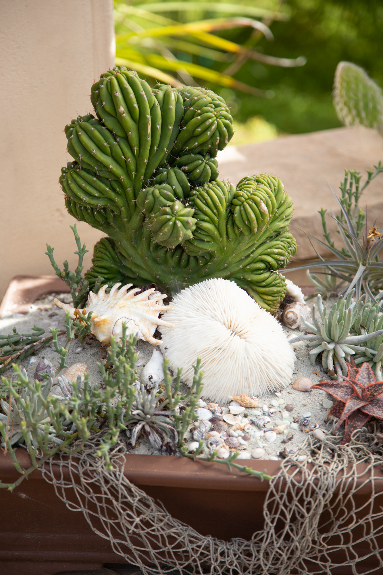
<question>How distant is the conch shell at (x=122, y=313) from point (x=128, y=273)?
A) 11.6 cm B) 7.3 cm</question>
<answer>B</answer>
<question>Distance, point (x=270, y=360) to point (x=36, y=132)?
A) 161.0 cm B) 40.8 cm C) 81.0 cm</question>
<answer>B</answer>
<question>From the camera, how far is the conch shell at (x=122, y=313)?
A) 144.0 cm B) 30.0 cm C) 65.7 cm D) 13.7 cm</question>
<answer>C</answer>
<question>does point (x=272, y=282) exceed 140 cm in distance from the camera
A) No B) Yes</question>
<answer>A</answer>
<question>Which has the larger distance to the camera, point (x=36, y=132) or point (x=270, y=360)?
A) point (x=36, y=132) B) point (x=270, y=360)</question>
<answer>A</answer>
<question>Give me the depth of point (x=128, y=273).
A) 15.3 cm B) 71.8 cm C) 33.1 cm</question>
<answer>B</answer>
